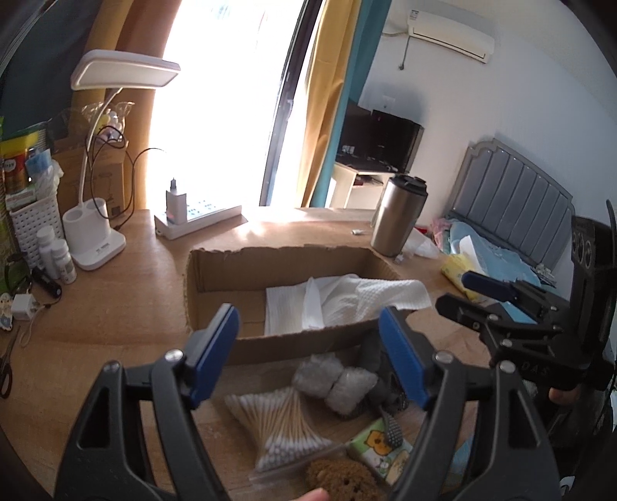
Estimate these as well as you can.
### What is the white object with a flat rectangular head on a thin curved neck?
It is a desk lamp.

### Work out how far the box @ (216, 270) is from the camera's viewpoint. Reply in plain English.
It's about 27.7 centimeters away.

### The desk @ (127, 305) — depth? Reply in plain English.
I'd estimate 23.3 centimeters.

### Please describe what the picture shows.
The picture shows black gripper jaws with blue pads over a wooden desk holding an open cardboard box, a bundle of cotton swabs and other small items, with a bright window and a bed in the background.

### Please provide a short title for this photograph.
Robotic grippers at a cluttered desk

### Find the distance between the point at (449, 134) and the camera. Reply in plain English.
Its depth is about 163.7 centimeters.

